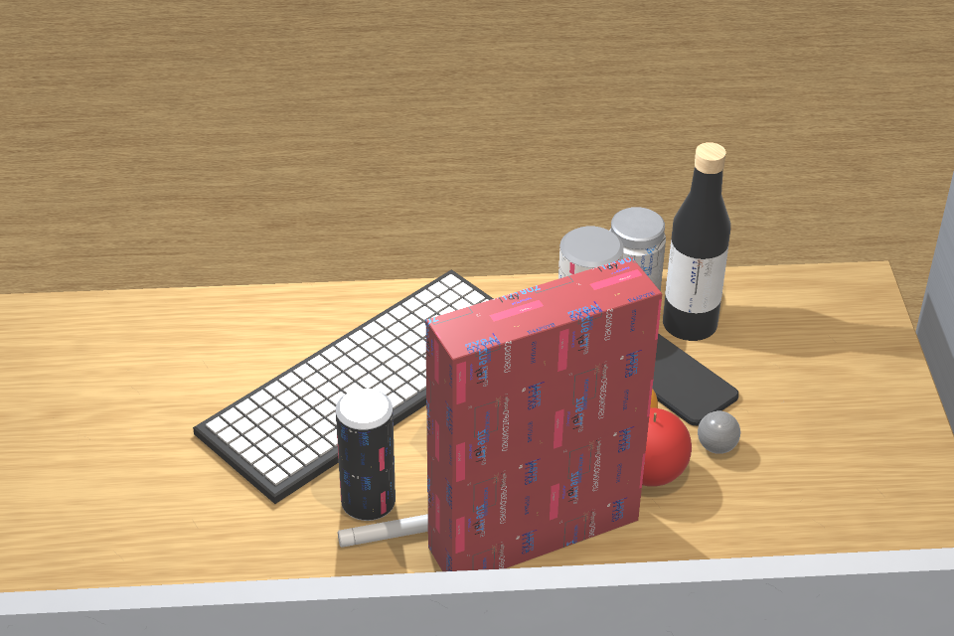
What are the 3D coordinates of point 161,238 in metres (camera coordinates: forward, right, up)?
(3.181, -0.559, 0.142)

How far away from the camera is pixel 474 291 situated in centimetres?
196.0

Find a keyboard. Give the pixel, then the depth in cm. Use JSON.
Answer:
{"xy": [305, 396], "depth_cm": 184.2}

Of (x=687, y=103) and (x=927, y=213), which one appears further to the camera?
(x=687, y=103)

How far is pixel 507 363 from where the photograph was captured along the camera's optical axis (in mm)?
1510

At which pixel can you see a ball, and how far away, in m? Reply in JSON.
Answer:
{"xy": [718, 432], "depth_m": 1.778}

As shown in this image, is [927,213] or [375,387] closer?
[375,387]

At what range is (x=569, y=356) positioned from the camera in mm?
1540

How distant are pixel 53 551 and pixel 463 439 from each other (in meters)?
0.436

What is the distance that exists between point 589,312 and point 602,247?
1.117 ft

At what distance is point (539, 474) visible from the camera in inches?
63.96

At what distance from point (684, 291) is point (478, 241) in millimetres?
1316

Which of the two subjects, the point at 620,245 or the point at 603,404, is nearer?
the point at 603,404

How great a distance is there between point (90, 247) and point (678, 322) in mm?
1533

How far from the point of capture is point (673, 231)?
1.862m

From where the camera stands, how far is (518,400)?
154.7cm

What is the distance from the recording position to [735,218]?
10.627 ft

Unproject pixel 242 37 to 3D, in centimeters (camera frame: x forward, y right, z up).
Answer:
(365.8, -47.7, 57.2)

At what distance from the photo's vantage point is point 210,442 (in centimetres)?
179.5
